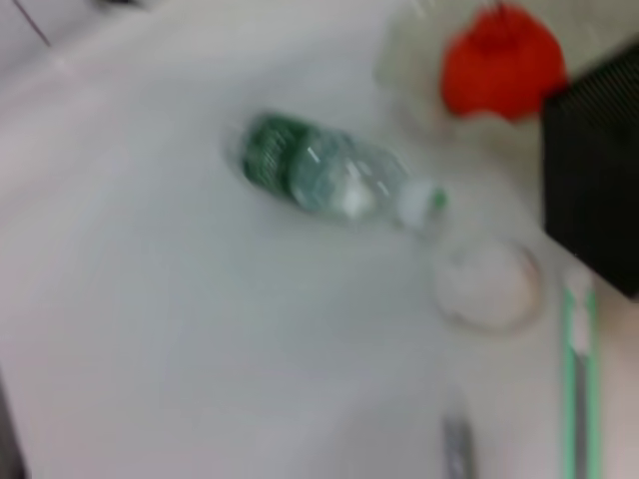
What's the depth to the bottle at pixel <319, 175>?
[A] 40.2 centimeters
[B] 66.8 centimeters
A
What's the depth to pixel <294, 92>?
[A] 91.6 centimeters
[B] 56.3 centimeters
B
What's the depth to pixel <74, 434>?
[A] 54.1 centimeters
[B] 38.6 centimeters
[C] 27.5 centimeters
B
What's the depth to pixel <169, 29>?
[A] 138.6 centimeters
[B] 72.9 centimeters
B
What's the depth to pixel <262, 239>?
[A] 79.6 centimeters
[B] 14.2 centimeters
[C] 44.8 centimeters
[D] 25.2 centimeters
C
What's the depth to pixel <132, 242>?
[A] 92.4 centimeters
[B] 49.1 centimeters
B
